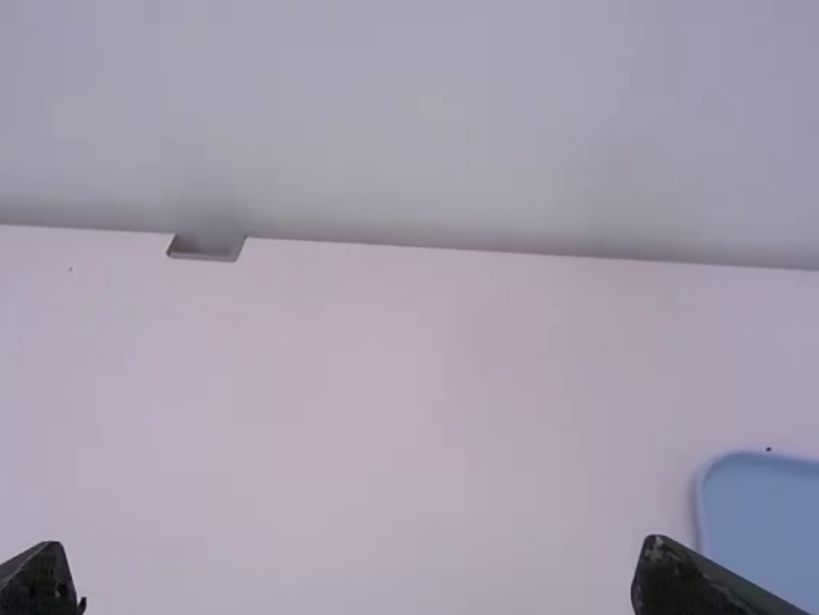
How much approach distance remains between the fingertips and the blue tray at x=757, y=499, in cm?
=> about 18.7 centimeters
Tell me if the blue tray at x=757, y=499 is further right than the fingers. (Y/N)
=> Y
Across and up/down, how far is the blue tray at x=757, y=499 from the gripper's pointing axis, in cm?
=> right 22.9 centimeters, then down 13.9 centimeters
